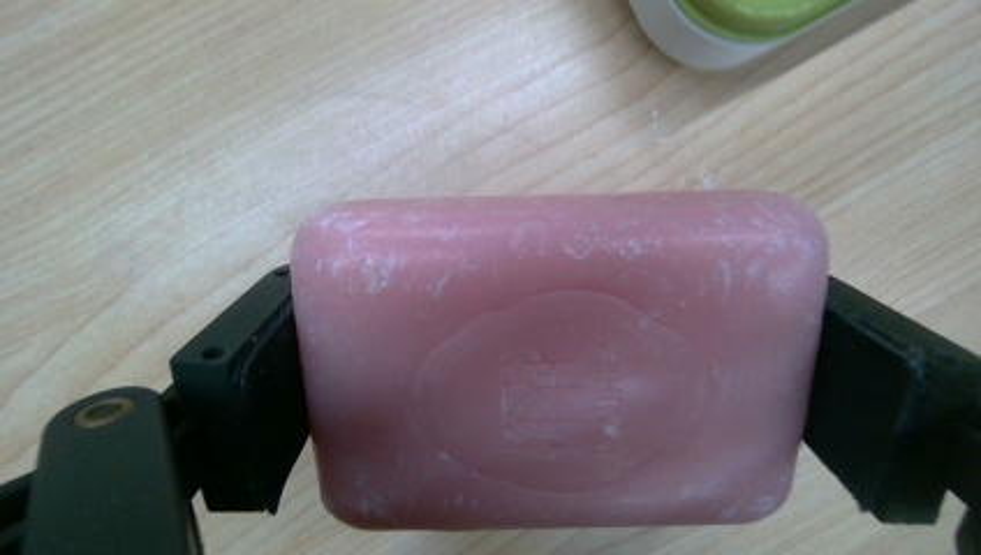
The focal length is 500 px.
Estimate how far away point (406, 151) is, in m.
0.139
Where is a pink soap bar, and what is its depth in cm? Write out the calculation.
Pixel: (561, 341)
Edges: (304, 367), (813, 354)
Size in pixels = sqrt((813 - 304)^2 + (367 - 354)^2) = 509 px
Actual size ≈ 7.6 cm
Distance = focal length * actual size / size in pixels = 500 * 7.6 / 509 = 7.5 cm
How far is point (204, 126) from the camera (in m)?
0.136
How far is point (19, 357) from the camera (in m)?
0.139
